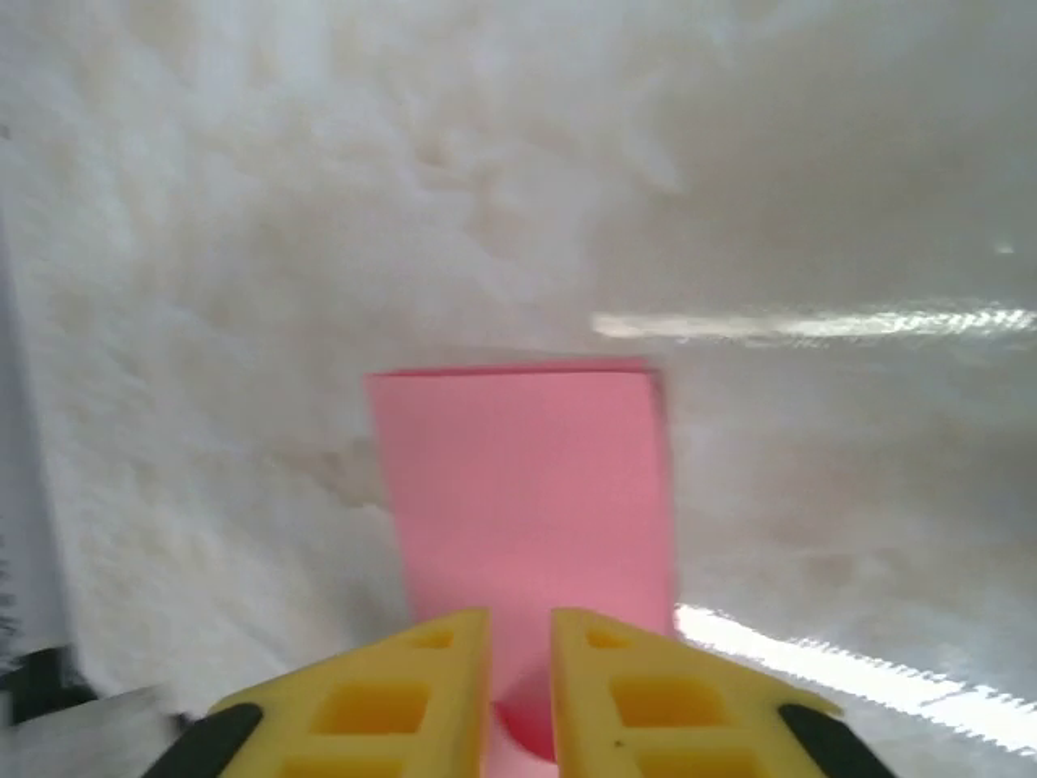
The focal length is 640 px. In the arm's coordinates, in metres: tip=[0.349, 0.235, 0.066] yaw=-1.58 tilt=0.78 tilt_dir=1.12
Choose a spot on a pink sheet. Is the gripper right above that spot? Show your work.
Pink sheet: at (527, 488)
Where the gripper would land: (703, 531)
Gap right in the picture ≈ -0.049 m
Gap up in the picture ≈ 0.000 m
Picture right, in the arm's axes = (cos(yaw), sin(yaw)) = (cos(-1.58), sin(-1.58)) = (-0.009, -1.000)
Picture up, in the arm's axes = (-sin(yaw), cos(yaw)) = (1.000, -0.009)
Move = gap right × picture right + gap up × picture up = -0.049 × (-0.009, -1.000) + 0.000 × (1.000, -0.009) = (0.000, 0.049) m
Target = tip + move = (0.349, 0.235) + (0.000, 0.049) = (0.349, 0.284) m
Length of the move = √(0.000² + 0.049²) = 0.049 m
Lined up (within 0.02 m)? 0.049 ≥ 0.02, so no
